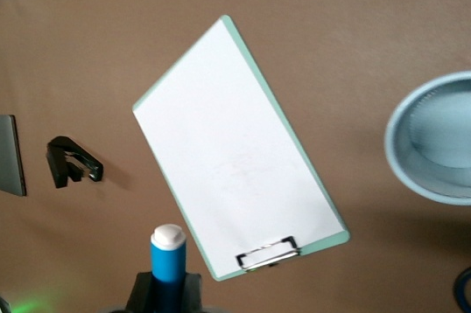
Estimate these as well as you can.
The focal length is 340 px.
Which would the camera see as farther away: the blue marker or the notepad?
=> The notepad lies farther out.
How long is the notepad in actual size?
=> 30.8 cm, roughly.
